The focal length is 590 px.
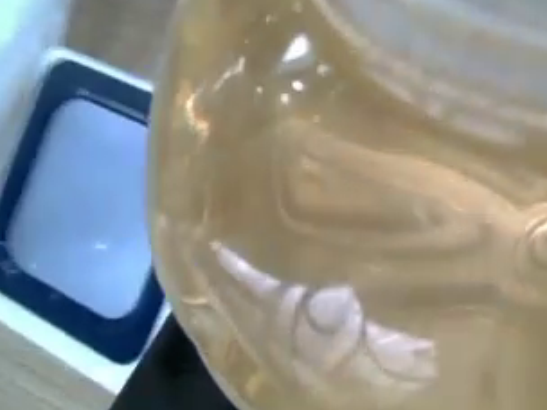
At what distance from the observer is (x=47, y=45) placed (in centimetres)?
28.0

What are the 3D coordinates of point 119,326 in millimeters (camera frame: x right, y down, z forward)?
(-47, 38, 193)

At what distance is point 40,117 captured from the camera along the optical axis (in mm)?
220

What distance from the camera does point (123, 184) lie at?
0.655ft

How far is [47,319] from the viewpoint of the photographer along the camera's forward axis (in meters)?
0.205

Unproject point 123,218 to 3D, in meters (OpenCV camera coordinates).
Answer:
(-0.046, 0.005, 0.197)

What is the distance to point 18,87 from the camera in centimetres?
28.1

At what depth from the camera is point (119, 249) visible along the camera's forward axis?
0.196 metres

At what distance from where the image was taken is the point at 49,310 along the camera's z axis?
205mm

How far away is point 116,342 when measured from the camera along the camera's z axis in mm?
193

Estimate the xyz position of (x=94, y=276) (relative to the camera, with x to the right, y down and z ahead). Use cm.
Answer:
(-5.5, 2.3, 19.9)

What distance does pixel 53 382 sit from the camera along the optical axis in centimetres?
26.3

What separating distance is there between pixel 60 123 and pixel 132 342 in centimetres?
7.9
